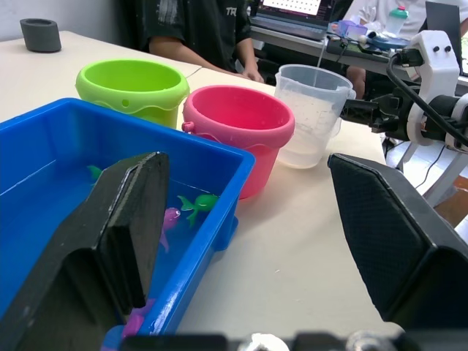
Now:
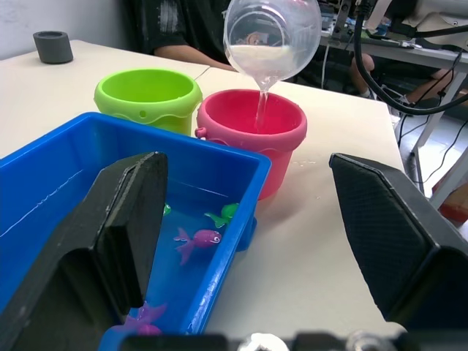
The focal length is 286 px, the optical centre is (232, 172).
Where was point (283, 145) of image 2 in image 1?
[271, 142]
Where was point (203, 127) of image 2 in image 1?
[191, 121]
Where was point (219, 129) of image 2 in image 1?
[207, 123]
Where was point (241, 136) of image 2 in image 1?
[226, 130]
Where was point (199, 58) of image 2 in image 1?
[193, 58]
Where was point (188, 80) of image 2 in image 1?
[176, 73]
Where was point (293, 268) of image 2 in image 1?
[273, 268]
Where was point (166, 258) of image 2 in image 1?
hidden
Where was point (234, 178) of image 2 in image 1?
[216, 173]
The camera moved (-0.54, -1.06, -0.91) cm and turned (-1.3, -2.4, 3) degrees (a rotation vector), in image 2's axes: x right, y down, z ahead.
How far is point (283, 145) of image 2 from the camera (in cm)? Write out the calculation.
Same point in image 1: (271, 142)
Lens distortion: small
Corrected for the turn = (271, 142) rotated by (1.3, 2.4, -3) degrees = (282, 133)
Shift in y = 133 - 145 = -12 px
Pixels from centre = 133 - 172 = -39 px
Depth = (focal length * move down - pixels from centre * move ahead) / shift = (286 * (-1.06) - (-39) * (-0.91)) / (-12) = (-303.16 - 35.49) / (-12) = -338.65 / (-12) = 28.2 cm
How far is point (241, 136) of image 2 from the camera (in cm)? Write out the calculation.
Same point in image 1: (226, 130)
Lens distortion: small
Corrected for the turn = (226, 130) rotated by (1.3, 2.4, -3) degrees = (236, 123)
Shift in y = 123 - 136 = -13 px
Pixels from centre = 123 - 172 = -49 px
Depth = (focal length * move down - pixels from centre * move ahead) / shift = (286 * (-1.06) - (-49) * (-0.91)) / (-13) = (-303.16 - 44.59) / (-13) = -347.75 / (-13) = 26.8 cm
